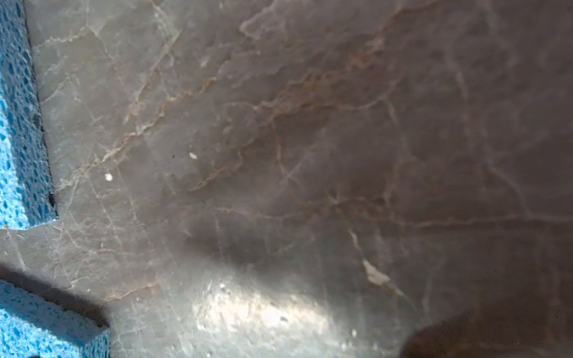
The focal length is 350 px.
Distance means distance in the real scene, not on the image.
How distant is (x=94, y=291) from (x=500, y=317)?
13.5cm

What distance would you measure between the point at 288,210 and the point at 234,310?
0.126ft

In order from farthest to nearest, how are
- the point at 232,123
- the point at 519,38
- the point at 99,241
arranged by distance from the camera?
the point at 99,241 > the point at 232,123 > the point at 519,38

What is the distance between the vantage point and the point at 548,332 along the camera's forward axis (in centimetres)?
9.4

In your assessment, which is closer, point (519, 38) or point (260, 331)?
point (519, 38)

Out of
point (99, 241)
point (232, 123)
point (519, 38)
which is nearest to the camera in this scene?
point (519, 38)

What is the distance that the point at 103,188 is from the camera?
124mm

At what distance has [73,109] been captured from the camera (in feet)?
0.40

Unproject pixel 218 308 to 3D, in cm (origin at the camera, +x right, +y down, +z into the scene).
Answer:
(-2.4, 4.1, 11.8)

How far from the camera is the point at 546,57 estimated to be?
8.6 cm

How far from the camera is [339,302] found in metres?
0.11

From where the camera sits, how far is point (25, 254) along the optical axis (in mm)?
144

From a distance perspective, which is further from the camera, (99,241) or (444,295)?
(99,241)

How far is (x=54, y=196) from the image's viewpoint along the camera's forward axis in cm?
13.3

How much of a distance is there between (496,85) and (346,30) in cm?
3.4

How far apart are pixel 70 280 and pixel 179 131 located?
85 millimetres

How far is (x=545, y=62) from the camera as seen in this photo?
86 mm

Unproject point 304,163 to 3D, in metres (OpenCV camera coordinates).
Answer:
(0.004, -0.004, 0.102)

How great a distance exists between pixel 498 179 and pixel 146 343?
12.4 centimetres

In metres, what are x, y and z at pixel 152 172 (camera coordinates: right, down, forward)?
(-0.047, -0.002, 0.117)

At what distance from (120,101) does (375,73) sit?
0.08 m

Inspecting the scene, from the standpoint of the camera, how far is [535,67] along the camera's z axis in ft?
0.28
